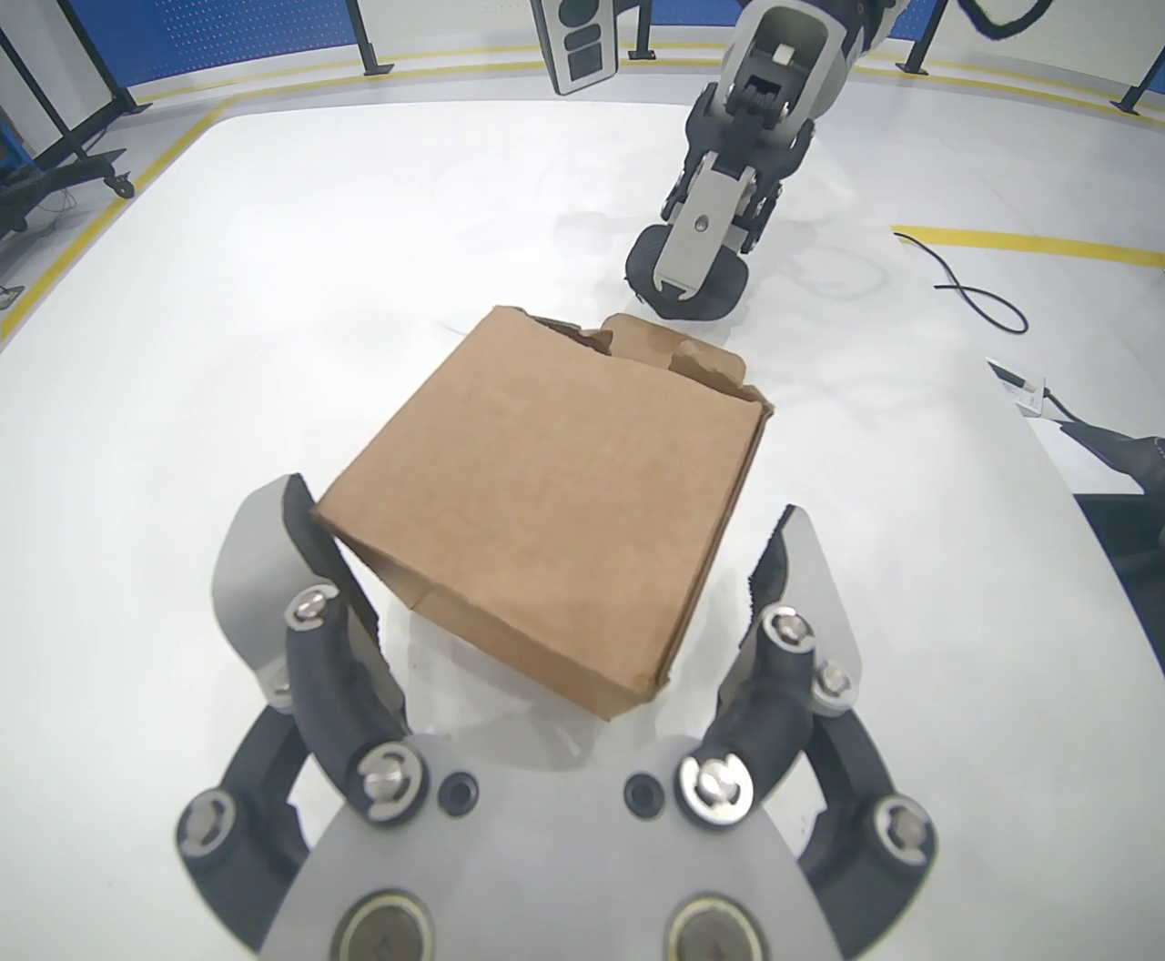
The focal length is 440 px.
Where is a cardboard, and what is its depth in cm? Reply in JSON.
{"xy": [543, 501], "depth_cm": 9.4}
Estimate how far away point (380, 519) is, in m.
0.09
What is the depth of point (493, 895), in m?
0.05
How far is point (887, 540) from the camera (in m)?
0.18
